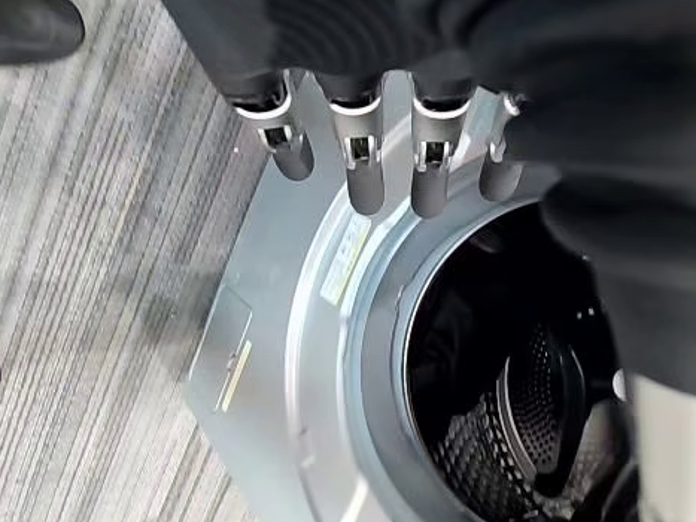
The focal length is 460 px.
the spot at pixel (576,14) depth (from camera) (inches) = 1.8
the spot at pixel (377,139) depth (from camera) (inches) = 6.2
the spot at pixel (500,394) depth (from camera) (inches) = 26.7
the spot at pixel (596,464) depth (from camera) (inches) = 22.4
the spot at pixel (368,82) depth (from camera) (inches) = 4.8
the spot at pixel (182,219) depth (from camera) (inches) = 21.2
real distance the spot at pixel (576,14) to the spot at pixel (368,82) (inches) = 3.2
